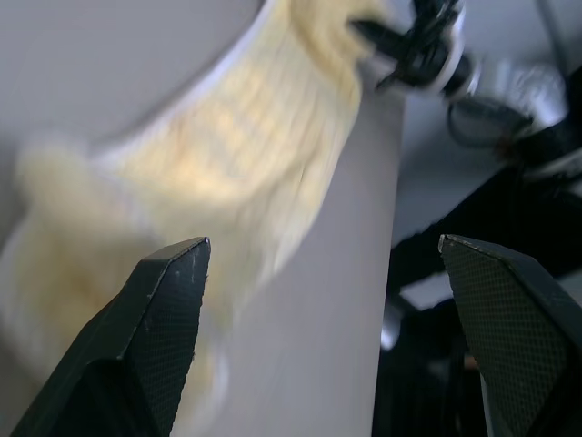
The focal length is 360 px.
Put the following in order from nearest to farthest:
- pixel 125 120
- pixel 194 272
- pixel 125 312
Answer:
pixel 125 312 → pixel 194 272 → pixel 125 120

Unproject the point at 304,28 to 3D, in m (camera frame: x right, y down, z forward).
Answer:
(0.014, -0.197, 0.363)

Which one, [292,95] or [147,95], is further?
[292,95]

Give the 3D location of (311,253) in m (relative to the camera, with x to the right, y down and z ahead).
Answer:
(0.014, 0.022, 0.245)

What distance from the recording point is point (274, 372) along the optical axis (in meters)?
0.18

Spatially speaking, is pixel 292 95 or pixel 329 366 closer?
pixel 329 366

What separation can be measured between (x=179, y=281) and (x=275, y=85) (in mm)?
249

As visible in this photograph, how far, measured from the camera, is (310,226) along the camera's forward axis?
257 mm

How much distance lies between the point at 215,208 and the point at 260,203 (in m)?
0.03

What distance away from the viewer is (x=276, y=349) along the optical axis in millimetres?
193

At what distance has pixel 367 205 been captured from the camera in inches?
12.67

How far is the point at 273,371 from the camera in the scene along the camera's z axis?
0.607 ft

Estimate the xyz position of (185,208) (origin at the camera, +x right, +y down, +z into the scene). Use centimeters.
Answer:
(-5.3, -0.7, 18.2)

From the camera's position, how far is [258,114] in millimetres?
260

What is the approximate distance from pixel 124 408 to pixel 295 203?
193 mm

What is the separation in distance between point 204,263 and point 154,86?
0.17 m

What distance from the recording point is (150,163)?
0.591 feet

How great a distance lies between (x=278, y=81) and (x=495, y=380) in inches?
10.95

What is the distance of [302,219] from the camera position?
0.811 feet

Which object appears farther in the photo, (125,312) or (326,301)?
(326,301)

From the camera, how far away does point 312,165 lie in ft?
0.92

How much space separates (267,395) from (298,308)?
5.4cm

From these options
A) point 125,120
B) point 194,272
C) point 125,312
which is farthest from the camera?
point 125,120
